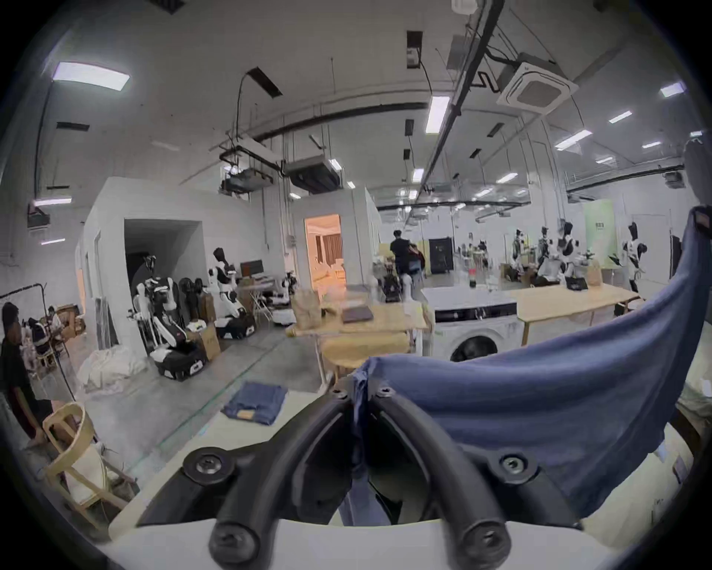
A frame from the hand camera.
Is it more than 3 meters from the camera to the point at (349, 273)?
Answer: yes
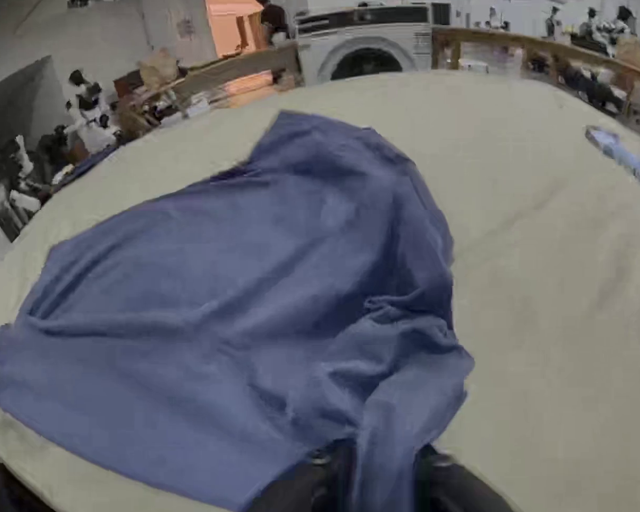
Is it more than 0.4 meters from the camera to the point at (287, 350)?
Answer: no
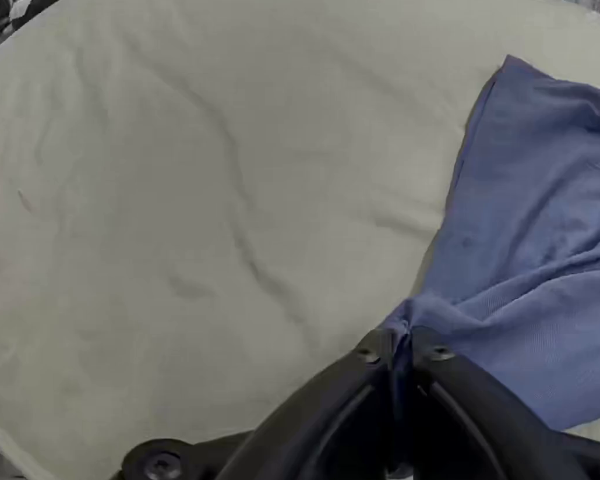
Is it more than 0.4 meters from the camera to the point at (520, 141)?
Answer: no
